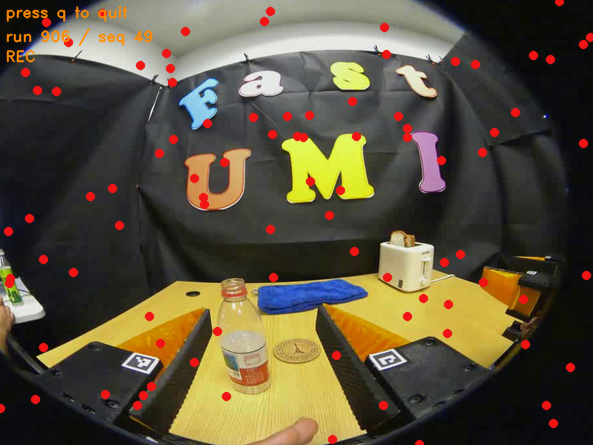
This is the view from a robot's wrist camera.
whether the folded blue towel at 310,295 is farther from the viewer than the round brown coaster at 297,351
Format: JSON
{"result": true}
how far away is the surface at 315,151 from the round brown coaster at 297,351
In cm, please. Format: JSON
{"result_cm": 75.0}
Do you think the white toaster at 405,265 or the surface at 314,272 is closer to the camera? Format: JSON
{"result": "white toaster at 405,265"}
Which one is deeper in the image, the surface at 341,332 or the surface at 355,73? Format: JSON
{"result": "surface at 355,73"}
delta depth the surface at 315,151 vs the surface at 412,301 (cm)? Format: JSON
{"result_cm": 26.9}
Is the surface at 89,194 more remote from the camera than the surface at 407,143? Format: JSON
{"result": false}
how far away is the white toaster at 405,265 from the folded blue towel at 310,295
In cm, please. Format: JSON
{"result_cm": 31.3}
